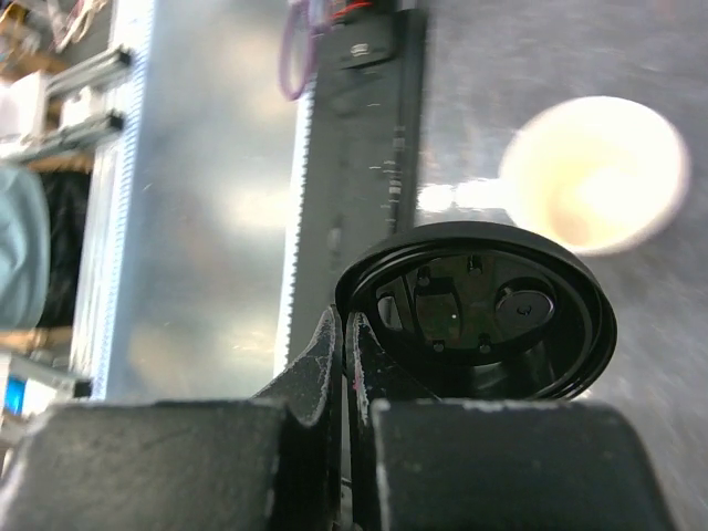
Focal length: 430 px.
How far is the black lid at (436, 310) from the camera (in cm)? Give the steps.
Actual span ≈ 9.0 cm
Endpoints: (339, 310), (612, 310)
Span in the image = 612 - 339 = 273 px
Depth = focal length * actual span / span in the image = 430 * 9.0 / 273 = 14.2 cm
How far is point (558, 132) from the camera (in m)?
0.258
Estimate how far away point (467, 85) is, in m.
0.384
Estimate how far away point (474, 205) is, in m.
0.370
